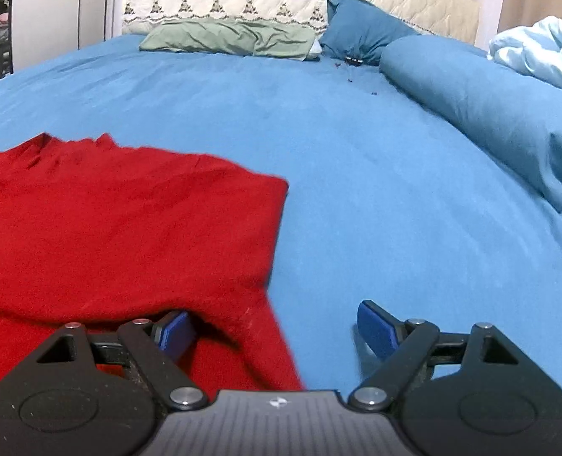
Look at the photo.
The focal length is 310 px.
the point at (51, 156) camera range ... 23.2 cm
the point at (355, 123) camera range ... 44.9 cm
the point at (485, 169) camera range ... 37.1 cm
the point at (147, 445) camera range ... 4.1 cm
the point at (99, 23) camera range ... 118.9 cm
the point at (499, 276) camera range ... 19.2 cm
